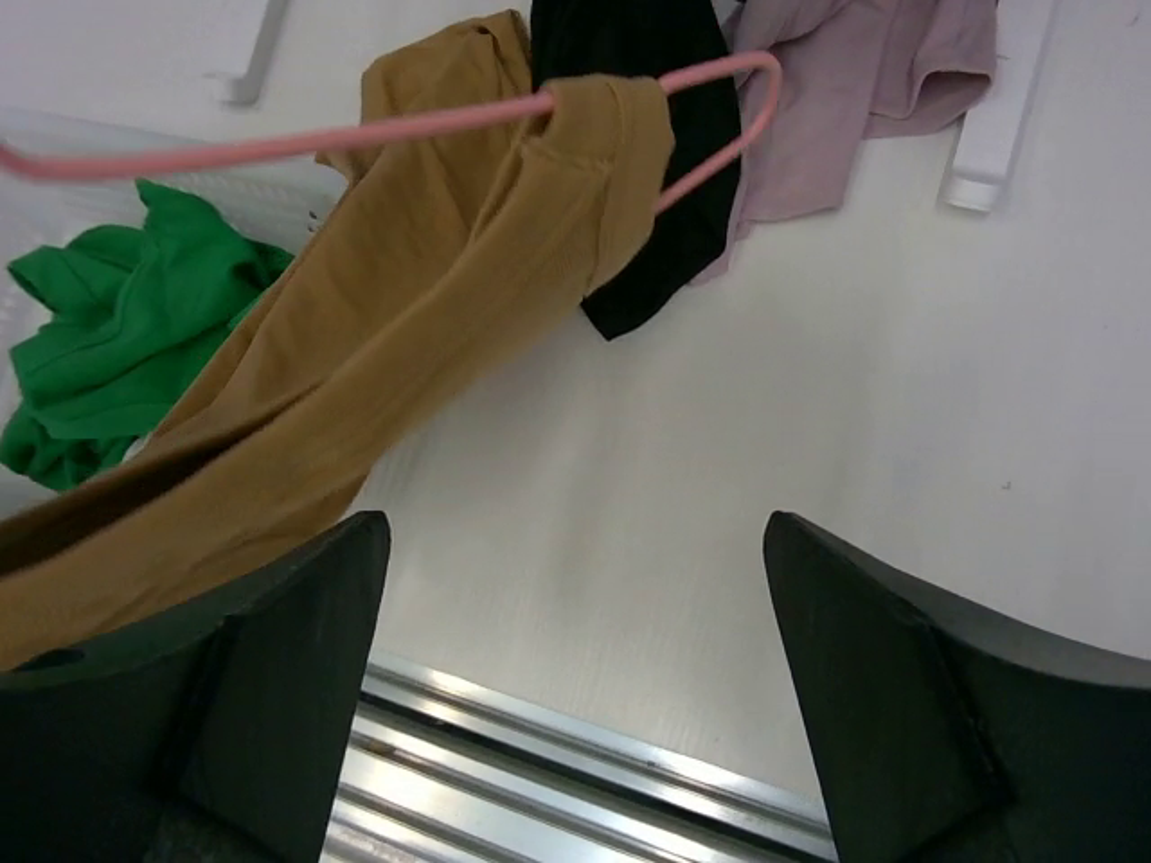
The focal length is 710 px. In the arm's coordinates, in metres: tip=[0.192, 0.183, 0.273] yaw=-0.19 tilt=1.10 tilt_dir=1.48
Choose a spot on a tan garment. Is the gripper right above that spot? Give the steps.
Tan garment: at (382, 349)
Going straight down, the gripper lands at: (677, 572)
Offset right in the picture: about -0.066 m
Offset up in the picture: about 0.059 m
Picture right, in the arm's axes = (cos(yaw), sin(yaw)) = (cos(-0.19), sin(-0.19)) = (0.982, -0.189)
Picture up, in the arm's axes = (-sin(yaw), cos(yaw)) = (0.189, 0.982)
Move = offset right * picture right + offset up * picture up = -0.066 * (0.982, -0.189) + 0.059 * (0.189, 0.982) = (-0.054, 0.070) m
Goal = tip + move = (0.192, 0.183) + (-0.054, 0.070) = (0.138, 0.253) m
Length of the move = sqrt((-0.054)^2 + 0.070^2) = 0.088 m
Lined up (within 0.02 m)? 0.088 >= 0.02, so no
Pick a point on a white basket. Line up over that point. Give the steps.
White basket: at (277, 202)
Going straight down, the gripper lands at: (677, 572)
Offset right in the picture: about -0.211 m
Offset up in the picture: about 0.209 m
Picture right, in the arm's axes = (cos(yaw), sin(yaw)) = (cos(-0.19), sin(-0.19)) = (0.982, -0.189)
Picture up, in the arm's axes = (-sin(yaw), cos(yaw)) = (0.189, 0.982)
Move = offset right * picture right + offset up * picture up = -0.211 * (0.982, -0.189) + 0.209 * (0.189, 0.982) = (-0.168, 0.245) m
Goal = tip + move = (0.192, 0.183) + (-0.168, 0.245) = (0.024, 0.428) m
Length of the move = sqrt((-0.168)^2 + 0.245^2) = 0.297 m
Lined up already (within 0.02 m)? 0.297 >= 0.02, so no
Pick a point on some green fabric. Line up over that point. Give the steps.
Green fabric: at (146, 301)
Going straight down, the gripper lands at: (677, 572)
Offset right in the picture: about -0.293 m
Offset up in the picture: about 0.157 m
Picture right, in the arm's axes = (cos(yaw), sin(yaw)) = (cos(-0.19), sin(-0.19)) = (0.982, -0.189)
Picture up, in the arm's axes = (-sin(yaw), cos(yaw)) = (0.189, 0.982)
Move = offset right * picture right + offset up * picture up = -0.293 * (0.982, -0.189) + 0.157 * (0.189, 0.982) = (-0.258, 0.210) m
Goal = tip + move = (0.192, 0.183) + (-0.258, 0.210) = (-0.066, 0.393) m
Length of the move = sqrt((-0.258)^2 + 0.210^2) = 0.333 m
Lined up already (within 0.02 m)? 0.333 >= 0.02, so no
